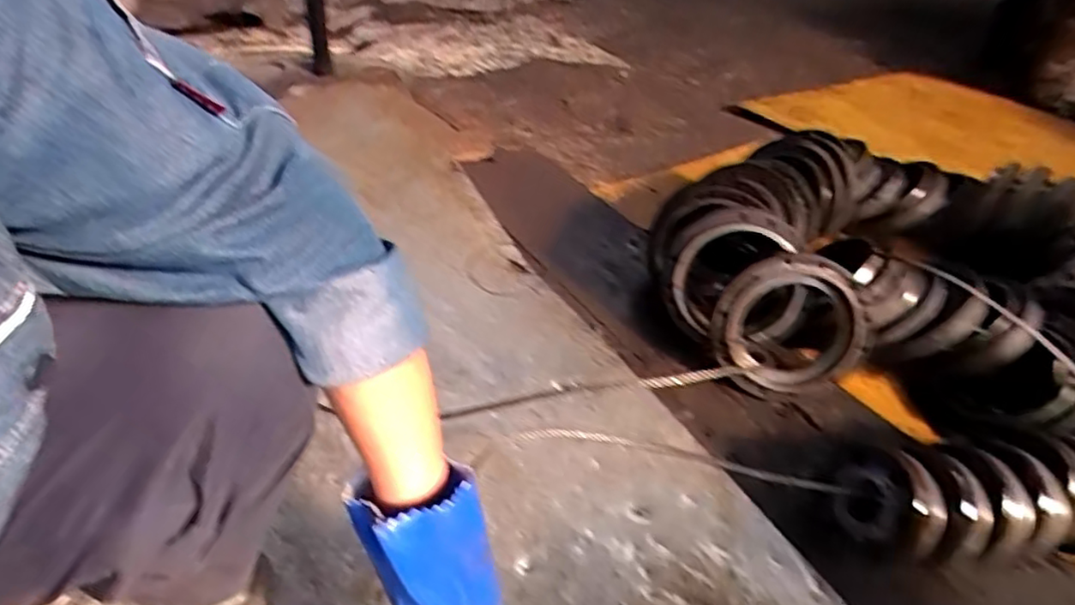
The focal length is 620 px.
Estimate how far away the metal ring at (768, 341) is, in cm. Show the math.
Edge pixels: (710, 326), (871, 327)
Physical size ≈ 21.6 cm
Apparent size = √((871 - 710)² + (327 - 326)²) = 161 px
Depth = focal length × physical size / apparent size = 620 × 21.6 / 161 = 83.2 cm
